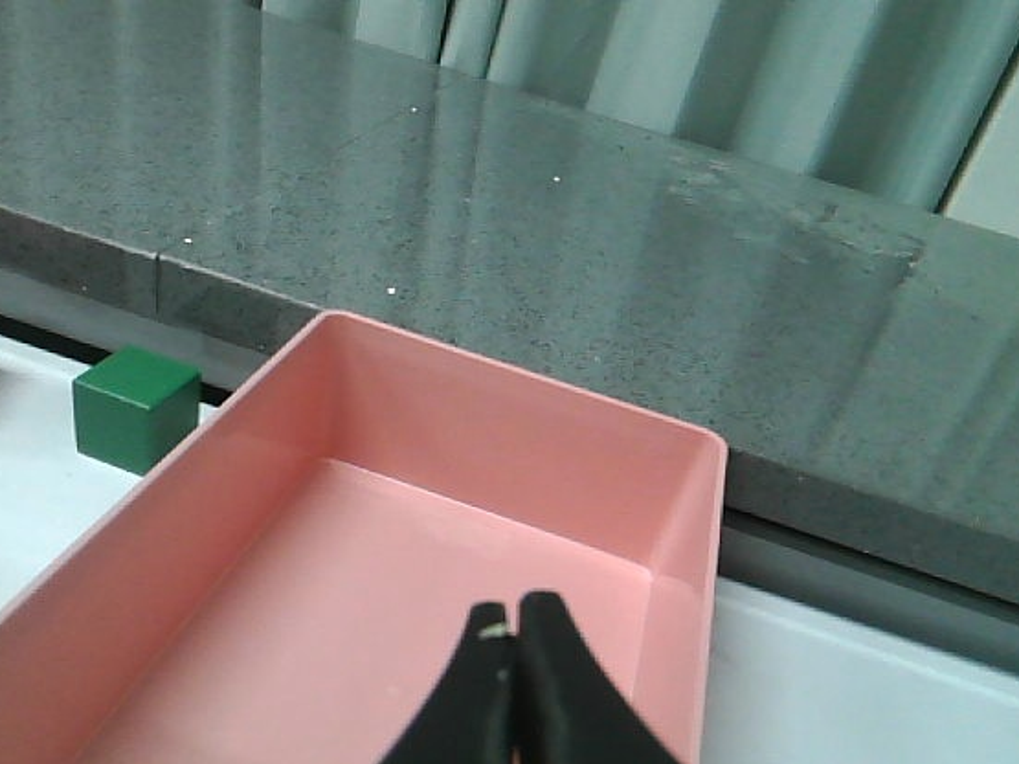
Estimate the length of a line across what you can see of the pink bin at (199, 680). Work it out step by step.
Real span: about 26.4 cm
Edges: (21, 596), (711, 596)
Apparent span = 711 - 21 = 690 px
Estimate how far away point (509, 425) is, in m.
0.51
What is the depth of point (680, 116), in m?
1.08
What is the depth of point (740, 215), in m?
0.85
